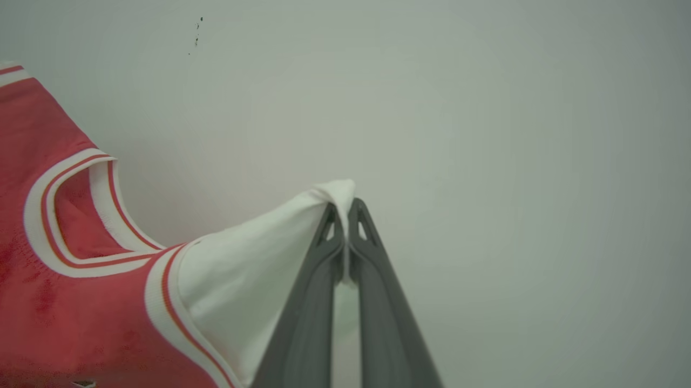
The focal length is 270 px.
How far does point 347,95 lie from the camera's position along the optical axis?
1.051 ft

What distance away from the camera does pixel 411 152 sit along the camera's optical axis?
0.32 m

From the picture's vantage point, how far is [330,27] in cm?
30.8

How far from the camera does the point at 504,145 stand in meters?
0.30

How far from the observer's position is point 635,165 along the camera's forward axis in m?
0.26

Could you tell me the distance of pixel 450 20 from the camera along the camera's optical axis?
288 mm

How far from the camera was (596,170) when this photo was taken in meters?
0.28

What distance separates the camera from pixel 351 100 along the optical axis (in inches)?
12.61

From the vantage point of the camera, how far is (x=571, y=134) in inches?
10.88

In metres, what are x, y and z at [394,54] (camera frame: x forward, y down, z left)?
(0.305, -0.159, -0.060)
